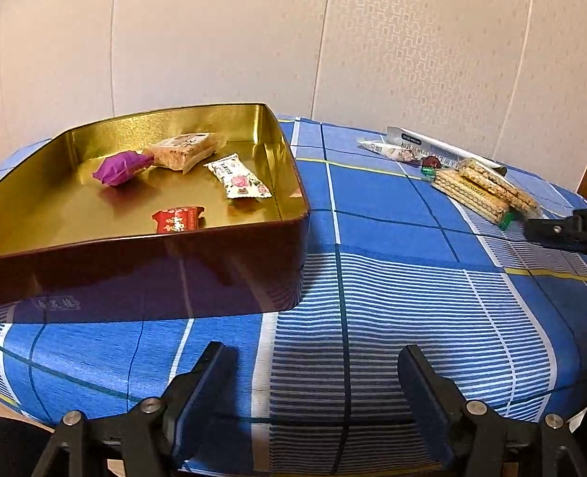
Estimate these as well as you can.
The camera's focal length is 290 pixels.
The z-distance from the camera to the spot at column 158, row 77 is 438 millimeters.
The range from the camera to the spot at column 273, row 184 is 254 millimeters.
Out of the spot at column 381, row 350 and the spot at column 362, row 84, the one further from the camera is the spot at column 362, row 84.
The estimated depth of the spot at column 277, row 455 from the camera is 104 millimeters.
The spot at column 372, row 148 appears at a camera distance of 364 millimeters.
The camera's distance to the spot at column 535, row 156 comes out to 489 millimeters.
